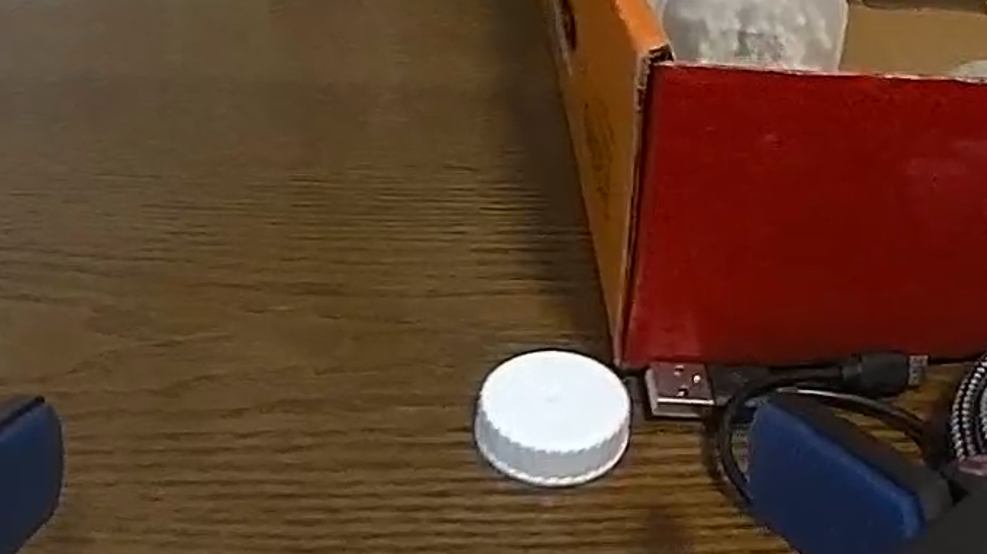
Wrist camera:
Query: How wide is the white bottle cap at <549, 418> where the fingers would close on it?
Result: approx. 2.9 cm
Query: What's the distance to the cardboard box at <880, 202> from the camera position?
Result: approx. 19.4 cm
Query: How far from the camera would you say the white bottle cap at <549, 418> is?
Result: approx. 19.8 cm
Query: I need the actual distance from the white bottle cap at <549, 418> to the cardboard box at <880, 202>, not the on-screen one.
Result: approx. 7.6 cm
